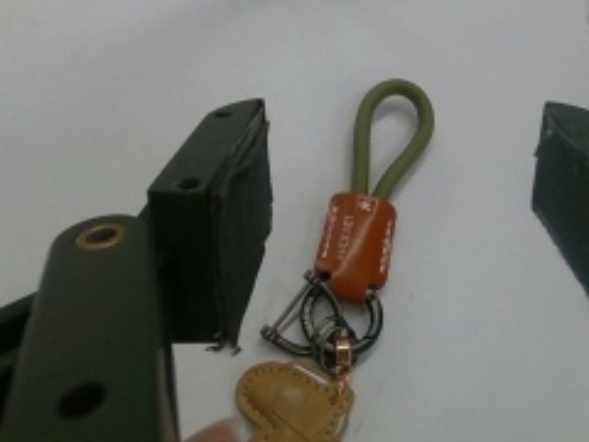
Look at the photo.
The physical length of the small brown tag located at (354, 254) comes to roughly 39 mm.
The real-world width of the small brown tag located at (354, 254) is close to 24 mm.
